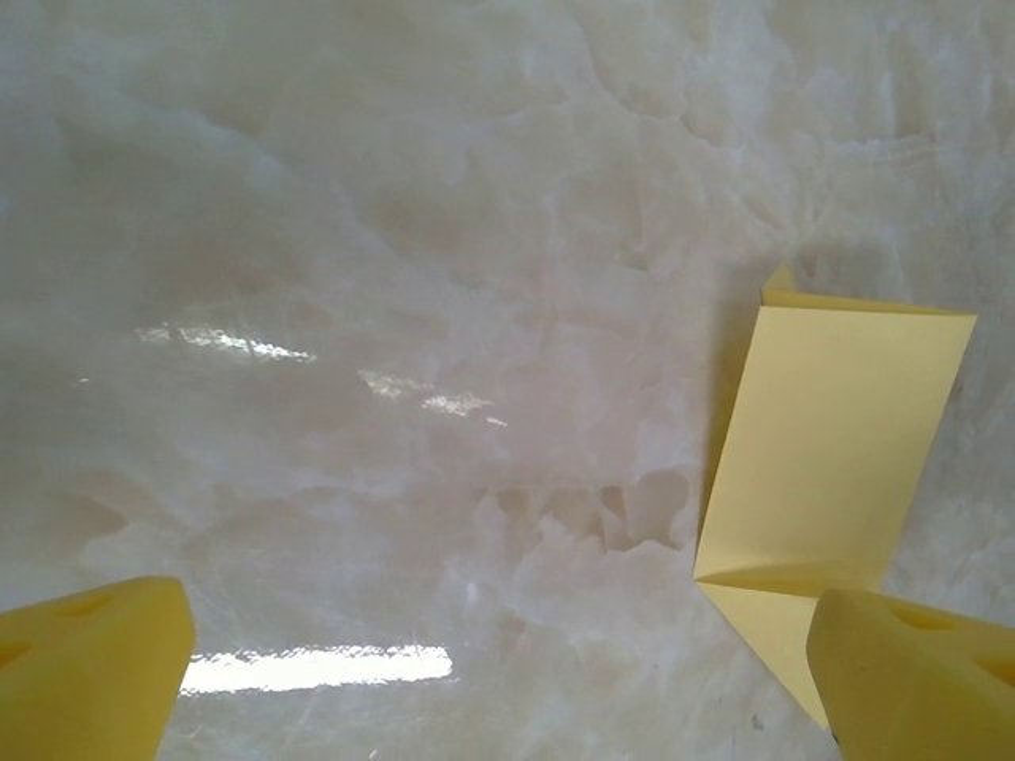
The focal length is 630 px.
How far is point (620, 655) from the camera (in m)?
0.20
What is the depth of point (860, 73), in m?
0.22
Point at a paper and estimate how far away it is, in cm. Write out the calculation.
Position in the image: (847, 379)
Edges: (720, 457), (902, 521)
Apparent size = √((902 - 720)² + (521 - 457)²) = 193 px
Actual size ≈ 6.5 cm
Depth = focal length × actual size / apparent size = 630 × 6.5 / 193 = 21.2 cm
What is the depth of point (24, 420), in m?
0.11
